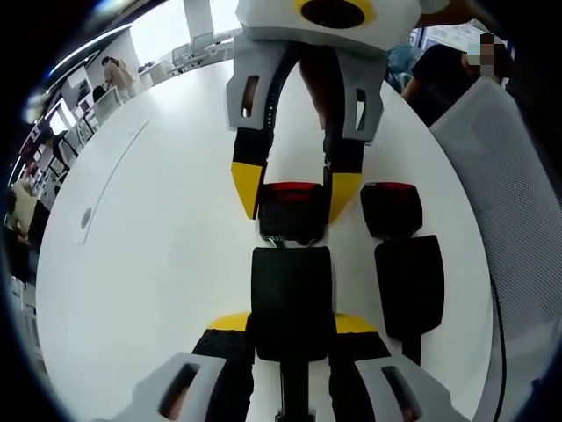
What's the range from the camera to the surface at (147, 309)?

123 millimeters

Let me know the depth of the surface at (436, 207).

169 millimeters

What's the camera depth reading for the surface at (371, 266)?

142 millimeters

quick q: the surface at (286, 294) farther from cam than the surface at (141, 251)?

no

Would you say the surface at (193, 87) is behind the surface at (206, 299), depth-wise, from the camera's view?

yes

Between the surface at (436, 207) and the surface at (371, 266), what's the distance?

121 millimeters

